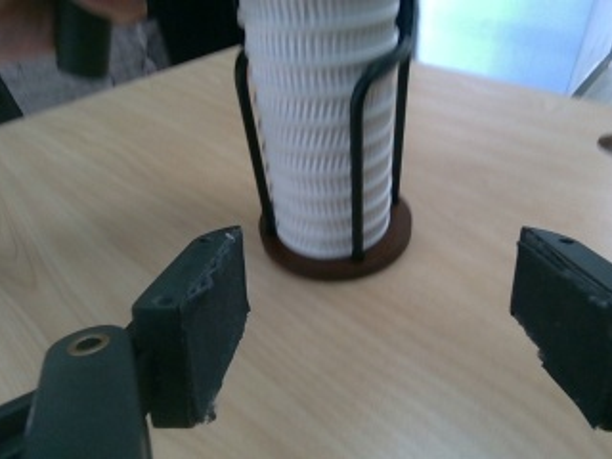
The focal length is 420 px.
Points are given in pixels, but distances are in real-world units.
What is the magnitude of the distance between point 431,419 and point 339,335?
64 millimetres

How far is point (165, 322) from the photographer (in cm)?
7.0

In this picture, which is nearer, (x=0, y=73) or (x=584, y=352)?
(x=584, y=352)

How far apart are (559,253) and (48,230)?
350mm

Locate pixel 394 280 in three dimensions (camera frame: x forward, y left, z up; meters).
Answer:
(0.256, -0.056, -0.032)

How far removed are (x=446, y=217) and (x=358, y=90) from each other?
0.146m

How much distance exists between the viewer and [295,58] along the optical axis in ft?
0.598

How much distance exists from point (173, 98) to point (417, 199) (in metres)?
0.337

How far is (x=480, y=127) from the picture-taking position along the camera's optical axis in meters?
0.393

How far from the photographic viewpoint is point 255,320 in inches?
9.63

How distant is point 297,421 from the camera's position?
19.6cm

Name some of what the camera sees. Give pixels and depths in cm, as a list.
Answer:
- wooden table (83, 220): 33.6 cm

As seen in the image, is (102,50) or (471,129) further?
(471,129)

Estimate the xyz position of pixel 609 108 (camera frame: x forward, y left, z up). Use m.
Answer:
(0.402, -0.315, 0.126)

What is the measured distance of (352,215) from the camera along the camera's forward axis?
0.762 ft

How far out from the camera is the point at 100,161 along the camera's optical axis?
40.6 cm

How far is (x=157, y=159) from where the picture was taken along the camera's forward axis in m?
0.399

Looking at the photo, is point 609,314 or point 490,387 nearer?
point 609,314
